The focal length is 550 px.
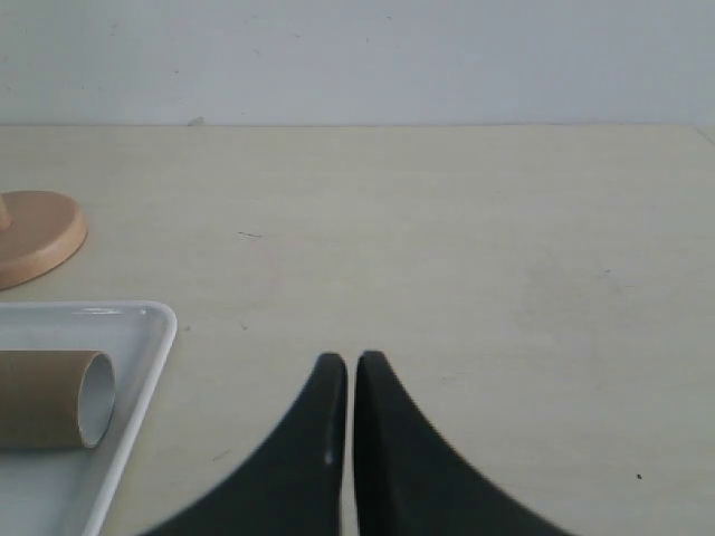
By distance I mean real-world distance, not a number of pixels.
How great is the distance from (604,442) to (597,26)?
1.530ft

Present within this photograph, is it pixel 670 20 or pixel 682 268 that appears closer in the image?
pixel 682 268

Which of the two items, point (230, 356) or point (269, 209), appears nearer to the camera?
point (230, 356)

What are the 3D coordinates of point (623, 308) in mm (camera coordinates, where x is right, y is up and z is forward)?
(192, -45, 398)

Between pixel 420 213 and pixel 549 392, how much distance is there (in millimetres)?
216

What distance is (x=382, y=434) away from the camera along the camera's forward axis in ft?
0.275

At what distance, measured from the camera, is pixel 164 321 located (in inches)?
15.12

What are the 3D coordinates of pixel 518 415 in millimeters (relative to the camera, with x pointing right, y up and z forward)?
(95, -99, 324)

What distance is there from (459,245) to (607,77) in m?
0.320

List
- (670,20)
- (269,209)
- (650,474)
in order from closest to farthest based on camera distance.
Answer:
(650,474) < (269,209) < (670,20)

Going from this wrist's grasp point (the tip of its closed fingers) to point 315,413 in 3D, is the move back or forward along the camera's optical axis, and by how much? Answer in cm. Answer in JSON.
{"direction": "back", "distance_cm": 3.1}

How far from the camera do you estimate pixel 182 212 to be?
1.700ft

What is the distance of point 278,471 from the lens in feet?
0.237

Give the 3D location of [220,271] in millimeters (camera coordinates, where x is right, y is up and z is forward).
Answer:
(-108, -21, 442)

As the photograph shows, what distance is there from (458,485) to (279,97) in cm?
63.2

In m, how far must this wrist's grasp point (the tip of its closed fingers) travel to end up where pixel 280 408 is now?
0.226

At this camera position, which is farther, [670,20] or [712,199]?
[670,20]

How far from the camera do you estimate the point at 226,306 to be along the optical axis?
1.338ft

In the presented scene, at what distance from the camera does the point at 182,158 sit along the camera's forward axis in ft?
2.014

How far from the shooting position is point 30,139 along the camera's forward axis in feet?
2.171

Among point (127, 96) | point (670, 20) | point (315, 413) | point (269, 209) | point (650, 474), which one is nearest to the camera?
point (315, 413)

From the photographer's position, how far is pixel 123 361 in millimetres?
363

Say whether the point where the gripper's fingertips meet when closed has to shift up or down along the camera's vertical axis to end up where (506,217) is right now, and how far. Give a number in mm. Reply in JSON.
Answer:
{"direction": "up", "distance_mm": 58}

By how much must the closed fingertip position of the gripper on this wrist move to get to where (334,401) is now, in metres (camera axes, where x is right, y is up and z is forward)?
(-0.003, 0.005, -0.026)

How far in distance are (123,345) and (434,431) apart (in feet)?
1.112

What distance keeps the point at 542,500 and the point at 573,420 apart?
58 mm

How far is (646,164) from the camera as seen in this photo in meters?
0.579
